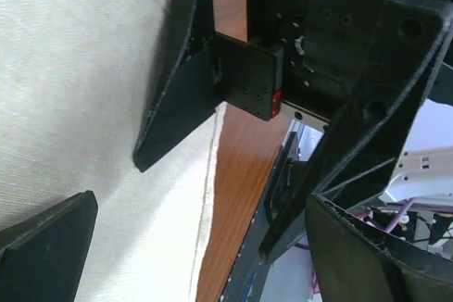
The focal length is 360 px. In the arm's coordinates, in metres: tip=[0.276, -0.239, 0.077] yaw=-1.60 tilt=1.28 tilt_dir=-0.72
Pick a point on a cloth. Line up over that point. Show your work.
Cloth: pixel (41, 9)
Going straight down, the gripper lands at: (77, 190)
Error right in the picture ≈ -0.022 m
Error up in the picture ≈ 0.080 m
Picture right, in the arm's axes = (cos(yaw), sin(yaw)) = (cos(-1.60), sin(-1.60)) = (-0.029, -1.000)
Picture up, in the arm's axes = (-sin(yaw), cos(yaw)) = (1.000, -0.029)
Move = error right × picture right + error up × picture up = -0.022 × (-0.029, -1.000) + 0.080 × (1.000, -0.029) = (0.081, 0.020) m
Target = tip + move = (0.276, -0.239) + (0.081, 0.020) = (0.357, -0.219) m
Length of the move = √(0.081² + 0.020²) = 0.083 m
Lined up already (within 0.02 m)? 0.083 ≥ 0.02, so no
